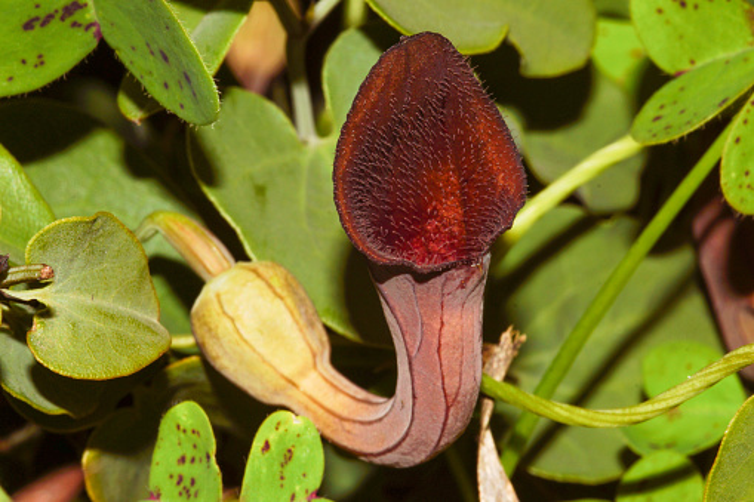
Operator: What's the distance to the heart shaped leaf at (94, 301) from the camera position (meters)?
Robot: The heart shaped leaf at (94, 301) sits about 0.086 m away.
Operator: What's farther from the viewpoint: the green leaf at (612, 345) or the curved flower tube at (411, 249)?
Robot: That would be the green leaf.
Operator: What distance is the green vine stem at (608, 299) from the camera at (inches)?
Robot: The depth is 3.9 in.
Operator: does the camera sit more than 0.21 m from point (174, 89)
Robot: No
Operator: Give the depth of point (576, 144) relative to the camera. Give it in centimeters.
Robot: Roughly 11.3 cm from the viewpoint.
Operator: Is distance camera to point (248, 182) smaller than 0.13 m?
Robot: Yes
